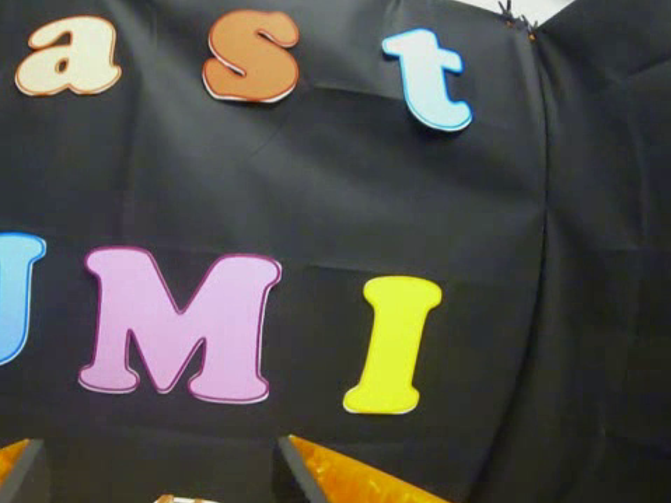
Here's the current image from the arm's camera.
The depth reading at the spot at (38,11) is 76 centimeters.
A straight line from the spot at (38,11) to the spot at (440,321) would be 117 centimeters long.
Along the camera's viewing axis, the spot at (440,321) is 89 centimeters out.
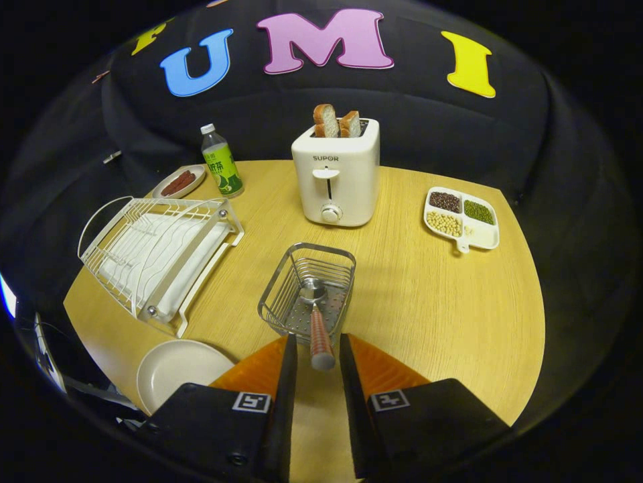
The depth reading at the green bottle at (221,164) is 42 centimeters.
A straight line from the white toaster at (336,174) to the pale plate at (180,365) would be 38 centimeters long.
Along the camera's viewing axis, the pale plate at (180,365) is 21 centimeters out.
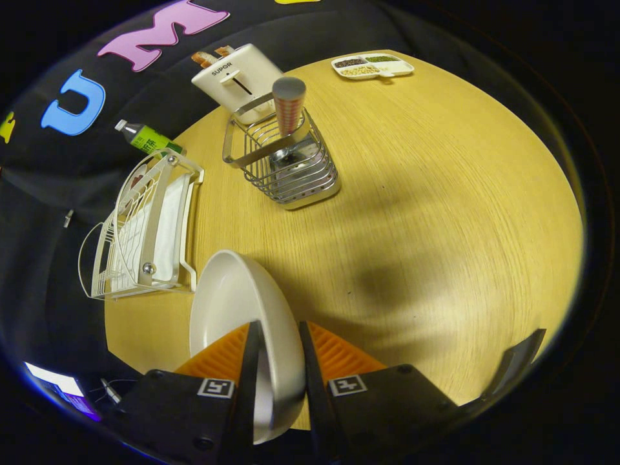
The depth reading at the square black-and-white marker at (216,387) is 5 centimeters.
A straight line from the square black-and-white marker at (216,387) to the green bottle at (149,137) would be 53 centimeters long.
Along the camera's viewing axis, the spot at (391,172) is 20 centimeters out.
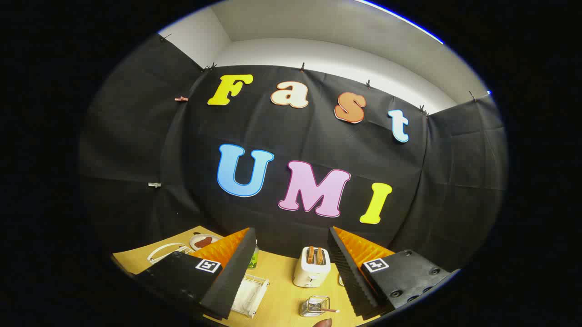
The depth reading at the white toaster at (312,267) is 44 centimeters.
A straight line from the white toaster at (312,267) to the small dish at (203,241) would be 56 centimeters long.
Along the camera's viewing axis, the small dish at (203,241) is 58 centimeters out.
